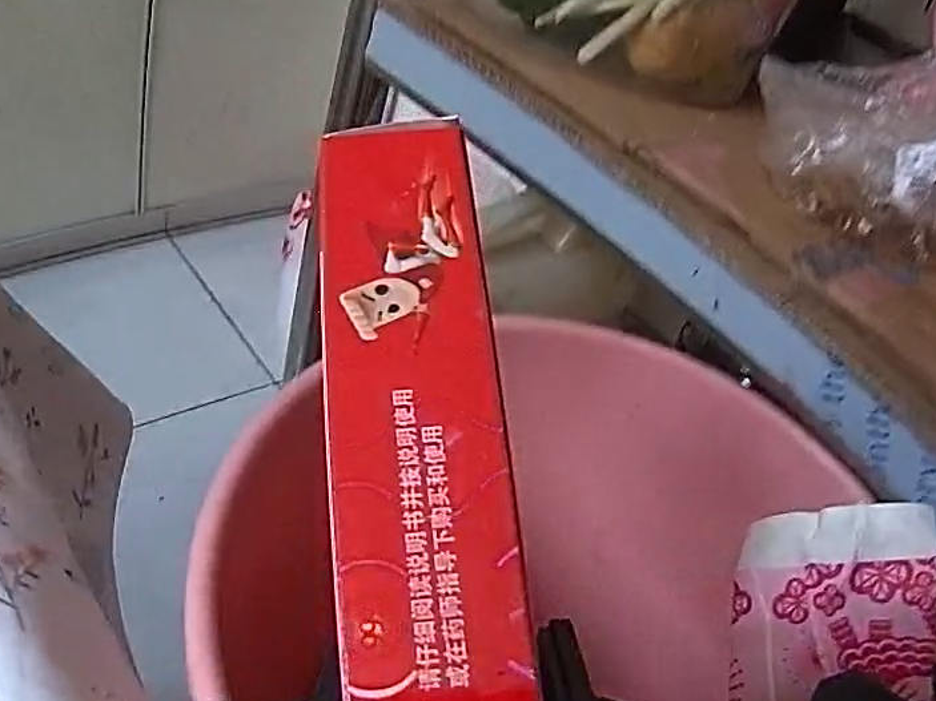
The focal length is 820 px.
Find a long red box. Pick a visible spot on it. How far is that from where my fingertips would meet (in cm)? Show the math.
Where the fingertips would meet: at (455, 657), depth ≈ 13.1 cm
Long red box: at (425, 471), depth ≈ 10.6 cm
Ahead = object depth - fingertip depth = 10.6 - 13.1 = -2.5 cm
Right of the fingertips ≈ -0.4 cm
Down from the fingertips ≈ -3.1 cm
Distance = sqrt(ahead^2 + right^2 + down^2) = sqrt((-2.5)^2 + (-0.4)^2 + (-3.1)^2) = 4.0 cm
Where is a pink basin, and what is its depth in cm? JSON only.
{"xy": [623, 391], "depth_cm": 28.6}
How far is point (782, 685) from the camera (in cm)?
17.1
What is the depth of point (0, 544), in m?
0.175
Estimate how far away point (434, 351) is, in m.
0.112
